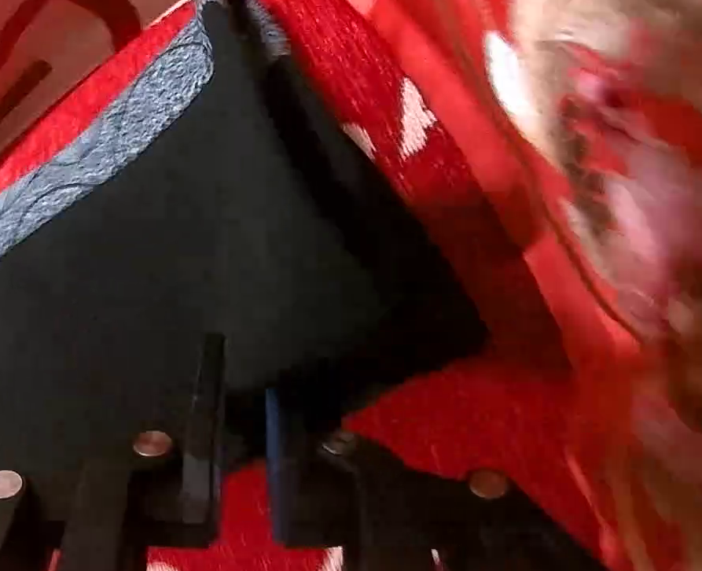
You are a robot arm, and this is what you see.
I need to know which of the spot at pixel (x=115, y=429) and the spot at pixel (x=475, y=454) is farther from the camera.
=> the spot at pixel (x=115, y=429)
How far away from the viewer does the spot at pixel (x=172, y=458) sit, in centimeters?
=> 8.4 cm
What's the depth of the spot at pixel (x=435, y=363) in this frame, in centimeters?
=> 15.0 cm
